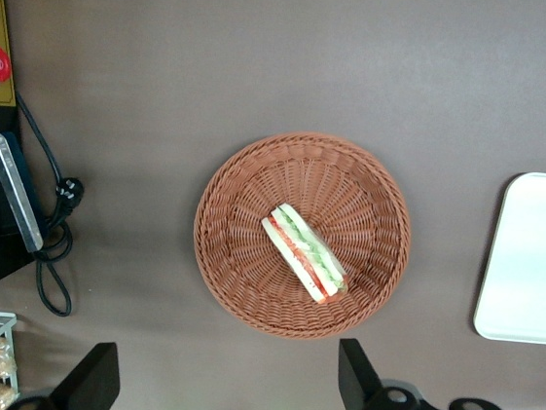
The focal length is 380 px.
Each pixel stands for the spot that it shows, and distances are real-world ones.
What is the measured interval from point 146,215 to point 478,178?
0.49 metres

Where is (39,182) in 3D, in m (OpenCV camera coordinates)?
(-0.349, -0.033, 0.567)

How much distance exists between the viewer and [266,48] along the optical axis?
1.672 ft

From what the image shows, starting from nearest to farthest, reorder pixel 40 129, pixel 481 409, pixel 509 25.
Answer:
pixel 481 409 → pixel 509 25 → pixel 40 129

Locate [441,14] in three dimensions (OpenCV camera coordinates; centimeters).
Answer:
(21.7, -24.5, 49.1)

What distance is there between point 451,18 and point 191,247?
1.564 feet

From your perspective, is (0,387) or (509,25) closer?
(509,25)

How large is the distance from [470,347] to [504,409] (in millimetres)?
141

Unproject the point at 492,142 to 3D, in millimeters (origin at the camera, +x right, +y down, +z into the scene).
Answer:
(307, -87, 523)

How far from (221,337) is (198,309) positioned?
0.205ft

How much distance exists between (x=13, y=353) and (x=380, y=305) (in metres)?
0.60

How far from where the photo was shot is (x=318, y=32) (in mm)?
502

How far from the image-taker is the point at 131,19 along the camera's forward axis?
51.0 cm

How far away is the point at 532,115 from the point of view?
51.3 centimetres

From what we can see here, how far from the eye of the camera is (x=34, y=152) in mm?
557

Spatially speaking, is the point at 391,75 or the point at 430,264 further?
the point at 430,264

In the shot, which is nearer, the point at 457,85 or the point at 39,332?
the point at 457,85

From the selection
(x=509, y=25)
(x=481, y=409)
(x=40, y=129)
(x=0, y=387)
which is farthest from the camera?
(x=0, y=387)

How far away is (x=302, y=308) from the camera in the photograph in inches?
22.36

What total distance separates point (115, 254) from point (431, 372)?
1.801ft

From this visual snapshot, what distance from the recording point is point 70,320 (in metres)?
0.62

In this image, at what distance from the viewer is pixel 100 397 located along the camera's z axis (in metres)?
0.13

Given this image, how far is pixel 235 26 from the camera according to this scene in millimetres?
506
